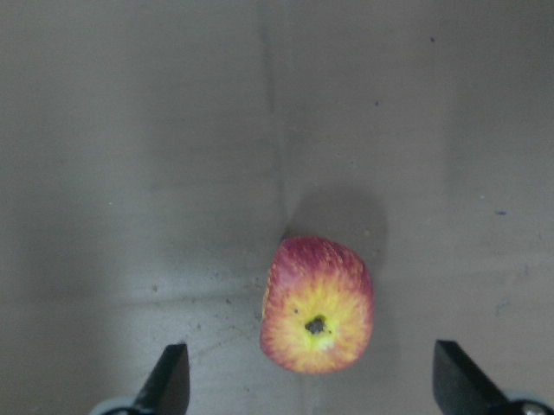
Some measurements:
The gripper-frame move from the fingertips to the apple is one centimetre to the right, one centimetre up and three centimetres forward.
